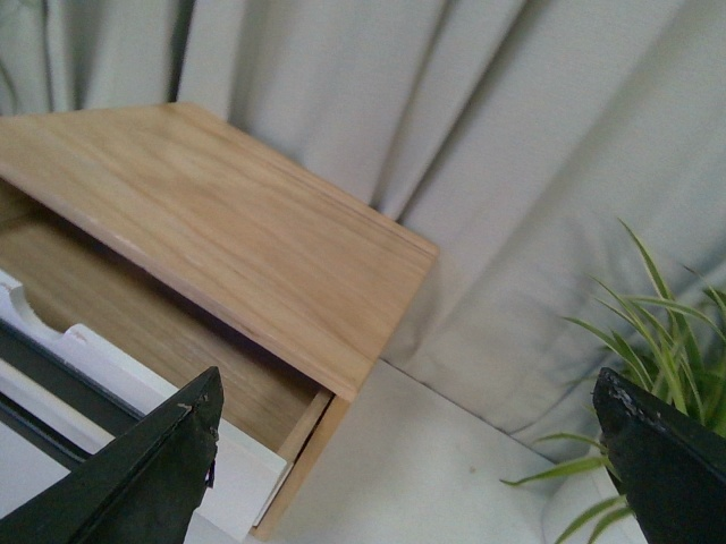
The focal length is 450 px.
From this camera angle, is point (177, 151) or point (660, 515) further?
point (177, 151)

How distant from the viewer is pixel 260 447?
234 millimetres

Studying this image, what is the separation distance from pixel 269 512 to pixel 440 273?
30.5 centimetres

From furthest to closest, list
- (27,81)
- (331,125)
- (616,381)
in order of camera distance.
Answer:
(27,81), (331,125), (616,381)

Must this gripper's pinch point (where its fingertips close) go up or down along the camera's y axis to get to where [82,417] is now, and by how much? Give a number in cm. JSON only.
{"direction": "down", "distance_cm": 5.6}

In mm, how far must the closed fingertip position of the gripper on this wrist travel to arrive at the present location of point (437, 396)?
558

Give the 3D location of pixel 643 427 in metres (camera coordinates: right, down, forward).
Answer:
(0.052, 0.028, 0.083)

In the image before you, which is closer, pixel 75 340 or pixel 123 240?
pixel 75 340

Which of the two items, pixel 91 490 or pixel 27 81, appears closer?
pixel 91 490

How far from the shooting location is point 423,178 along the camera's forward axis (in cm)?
48.4

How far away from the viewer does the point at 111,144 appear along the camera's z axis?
1.273 ft

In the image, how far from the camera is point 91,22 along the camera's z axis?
528 mm

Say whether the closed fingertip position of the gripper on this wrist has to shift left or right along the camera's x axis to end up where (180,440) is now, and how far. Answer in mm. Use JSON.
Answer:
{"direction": "left", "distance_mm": 40}

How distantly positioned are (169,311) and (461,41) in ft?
1.126

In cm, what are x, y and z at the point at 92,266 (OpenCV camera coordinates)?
(-22.8, -0.9, 37.6)

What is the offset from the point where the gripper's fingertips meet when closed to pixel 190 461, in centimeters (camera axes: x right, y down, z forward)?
(-4.0, 1.2, -1.7)

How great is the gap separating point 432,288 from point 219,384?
45.8cm

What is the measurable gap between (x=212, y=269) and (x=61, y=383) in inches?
4.33

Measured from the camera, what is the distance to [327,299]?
337 mm

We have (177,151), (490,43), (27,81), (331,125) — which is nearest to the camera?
(490,43)

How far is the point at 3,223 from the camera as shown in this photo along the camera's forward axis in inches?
14.36

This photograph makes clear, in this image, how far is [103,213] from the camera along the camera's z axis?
30.9 cm

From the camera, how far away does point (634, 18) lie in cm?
35.7

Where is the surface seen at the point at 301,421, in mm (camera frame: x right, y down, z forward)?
(-39, 89, 279)

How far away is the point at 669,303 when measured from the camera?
1.259ft

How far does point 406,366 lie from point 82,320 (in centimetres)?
41.1

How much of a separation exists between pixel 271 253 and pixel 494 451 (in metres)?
0.417
